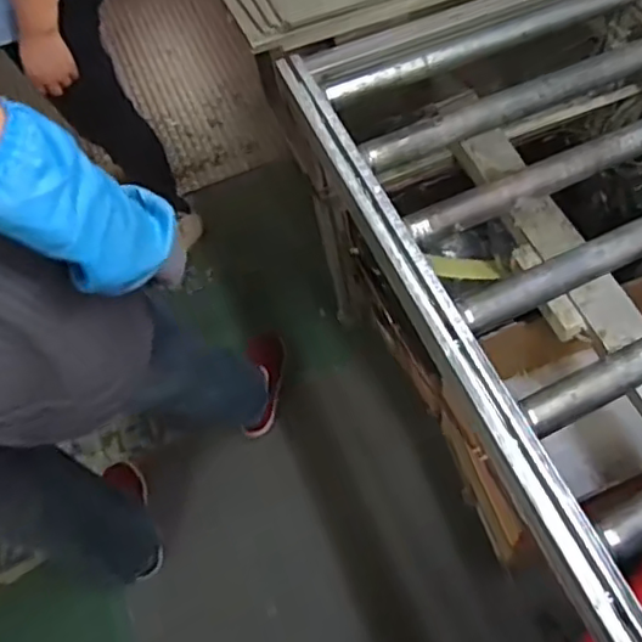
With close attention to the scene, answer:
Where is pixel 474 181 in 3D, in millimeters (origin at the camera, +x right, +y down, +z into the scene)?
(302, -269, 1253)

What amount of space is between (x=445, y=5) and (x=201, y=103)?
1170mm

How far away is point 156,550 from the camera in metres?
1.448

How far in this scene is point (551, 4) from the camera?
3.723ft

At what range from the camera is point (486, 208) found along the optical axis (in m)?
0.917

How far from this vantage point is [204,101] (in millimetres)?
2173

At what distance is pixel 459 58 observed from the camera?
3.555 ft

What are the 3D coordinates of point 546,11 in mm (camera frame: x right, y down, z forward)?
(405, -552, 1122)

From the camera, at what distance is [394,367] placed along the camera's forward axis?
1.583 metres

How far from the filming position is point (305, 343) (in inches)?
64.33

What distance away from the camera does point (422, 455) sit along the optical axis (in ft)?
4.927

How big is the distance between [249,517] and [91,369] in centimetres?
70.2

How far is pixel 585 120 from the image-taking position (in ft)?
4.569

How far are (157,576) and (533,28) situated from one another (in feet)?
4.028

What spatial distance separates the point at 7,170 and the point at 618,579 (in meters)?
0.652

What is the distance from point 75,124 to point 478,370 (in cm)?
105.4

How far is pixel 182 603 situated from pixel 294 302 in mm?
674

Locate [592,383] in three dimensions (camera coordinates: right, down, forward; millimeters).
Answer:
(316, 69, 749)
